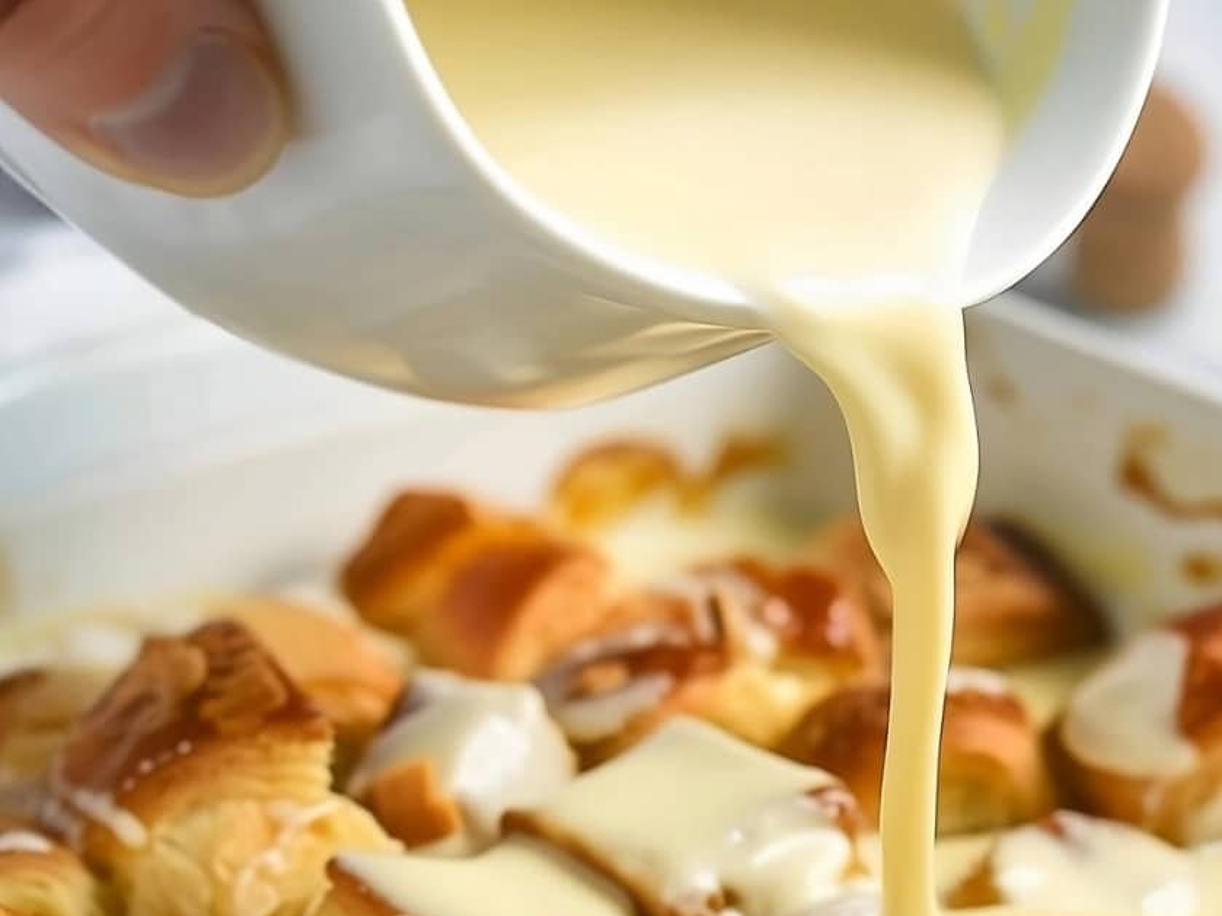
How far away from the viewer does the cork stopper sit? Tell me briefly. About 81 cm.
